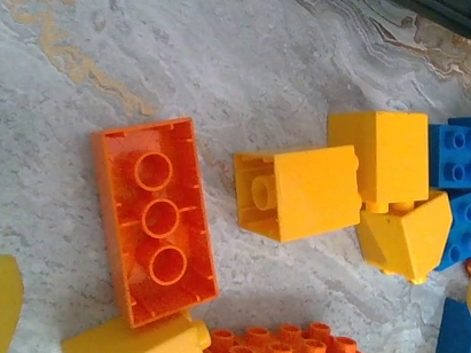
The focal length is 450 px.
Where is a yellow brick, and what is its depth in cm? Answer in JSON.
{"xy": [295, 194], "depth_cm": 16.4}
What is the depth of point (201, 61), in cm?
18.3
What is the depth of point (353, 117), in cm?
19.7
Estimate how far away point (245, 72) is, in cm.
19.3
